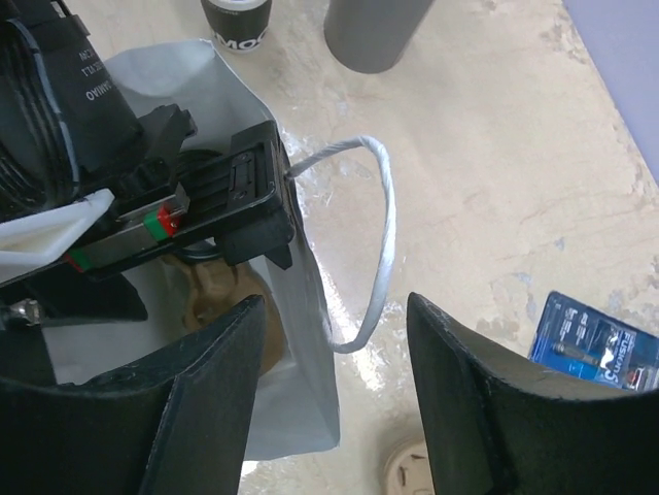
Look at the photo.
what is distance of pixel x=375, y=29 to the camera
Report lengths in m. Approximately 0.413 m
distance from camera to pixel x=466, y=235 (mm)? Approximately 503 mm
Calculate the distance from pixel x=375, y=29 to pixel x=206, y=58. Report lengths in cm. Approximately 26.4 cm
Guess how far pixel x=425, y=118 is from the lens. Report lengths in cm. Approximately 50.4 cm
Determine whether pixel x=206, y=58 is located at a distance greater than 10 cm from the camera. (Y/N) Y
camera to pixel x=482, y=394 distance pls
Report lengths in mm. Approximately 72 mm
